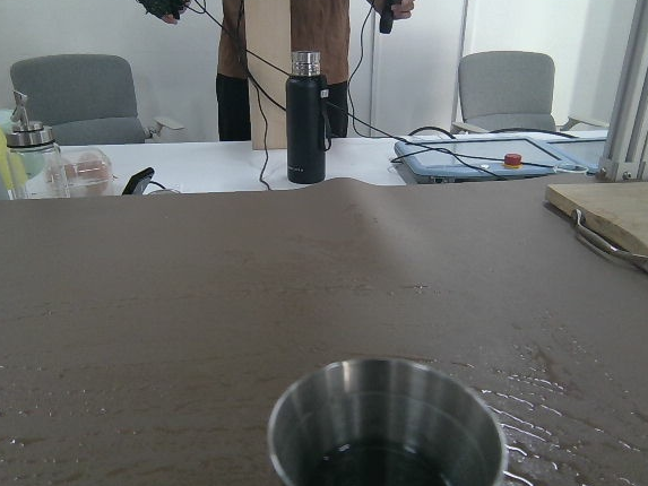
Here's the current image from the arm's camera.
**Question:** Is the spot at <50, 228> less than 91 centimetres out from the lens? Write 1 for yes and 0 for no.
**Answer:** 1

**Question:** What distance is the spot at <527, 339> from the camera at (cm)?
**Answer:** 33.7

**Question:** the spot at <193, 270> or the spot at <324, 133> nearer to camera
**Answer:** spot at <193, 270>

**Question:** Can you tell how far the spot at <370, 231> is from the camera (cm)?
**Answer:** 49.5

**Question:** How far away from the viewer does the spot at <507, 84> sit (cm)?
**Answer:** 214.3

